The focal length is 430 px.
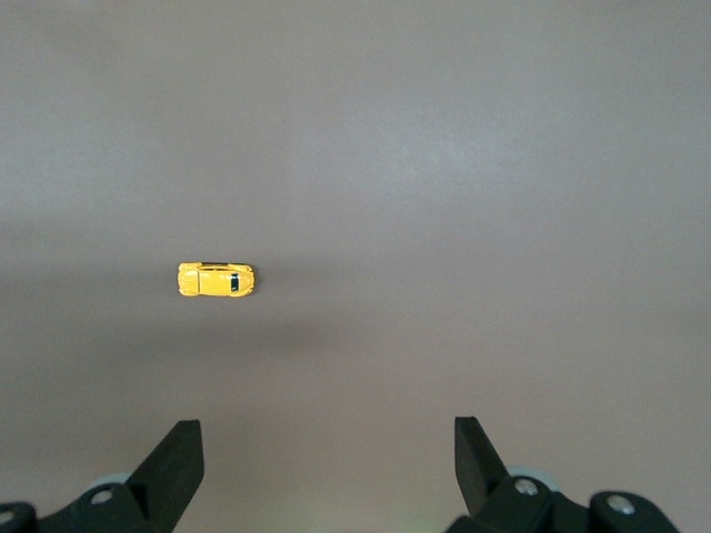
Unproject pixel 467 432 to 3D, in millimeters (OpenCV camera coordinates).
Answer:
(38, 57, 149)

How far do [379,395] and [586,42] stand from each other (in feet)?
1.852

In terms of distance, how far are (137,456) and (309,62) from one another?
633 mm

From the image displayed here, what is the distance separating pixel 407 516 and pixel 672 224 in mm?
589

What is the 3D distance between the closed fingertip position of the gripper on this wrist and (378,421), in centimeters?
51.5

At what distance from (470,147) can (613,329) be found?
34.0 cm

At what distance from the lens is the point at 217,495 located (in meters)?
0.666

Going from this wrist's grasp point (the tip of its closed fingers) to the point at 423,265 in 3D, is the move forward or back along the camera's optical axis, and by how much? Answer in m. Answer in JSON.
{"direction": "forward", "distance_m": 0.447}

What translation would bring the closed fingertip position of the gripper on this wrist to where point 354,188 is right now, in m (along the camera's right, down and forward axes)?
(0.006, -0.170, 0.430)

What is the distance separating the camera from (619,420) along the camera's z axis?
648mm

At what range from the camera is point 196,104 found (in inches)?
22.66

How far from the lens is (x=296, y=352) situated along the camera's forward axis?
63.1cm

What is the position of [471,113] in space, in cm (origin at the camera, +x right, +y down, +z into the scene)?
(15.3, -20.9, 57.8)

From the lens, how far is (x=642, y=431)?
651mm

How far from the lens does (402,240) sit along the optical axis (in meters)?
0.605

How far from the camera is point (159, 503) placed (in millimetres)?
116

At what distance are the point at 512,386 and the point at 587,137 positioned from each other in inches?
14.58

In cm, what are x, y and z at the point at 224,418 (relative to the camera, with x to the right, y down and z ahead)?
(-20.1, 22.6, 64.6)

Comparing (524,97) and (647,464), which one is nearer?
(524,97)

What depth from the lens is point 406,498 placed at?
669mm

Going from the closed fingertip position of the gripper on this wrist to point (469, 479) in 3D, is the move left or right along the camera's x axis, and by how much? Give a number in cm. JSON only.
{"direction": "right", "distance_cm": 4.7}

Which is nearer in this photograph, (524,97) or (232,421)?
(524,97)

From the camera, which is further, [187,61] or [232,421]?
[232,421]

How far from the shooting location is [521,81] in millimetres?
572

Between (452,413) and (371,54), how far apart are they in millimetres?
523
